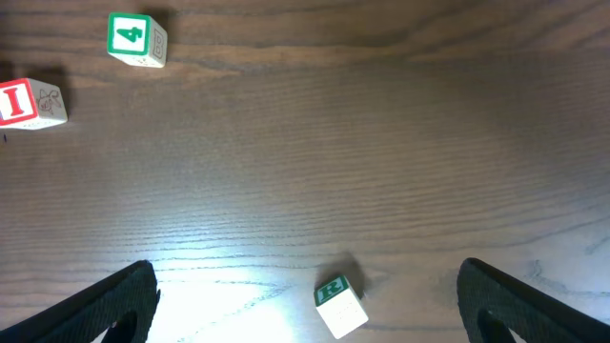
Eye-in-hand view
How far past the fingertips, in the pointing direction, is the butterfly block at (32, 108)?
14.5 cm.

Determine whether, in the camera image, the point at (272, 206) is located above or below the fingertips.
The point at (272, 206) appears above the fingertips in the camera image.

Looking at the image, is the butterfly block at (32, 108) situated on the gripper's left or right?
The answer is left.

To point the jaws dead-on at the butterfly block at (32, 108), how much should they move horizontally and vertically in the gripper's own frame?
Shift 19.4 cm left and 2.0 cm up.

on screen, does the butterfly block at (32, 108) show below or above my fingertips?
The butterfly block at (32, 108) appears above the fingertips in the picture.

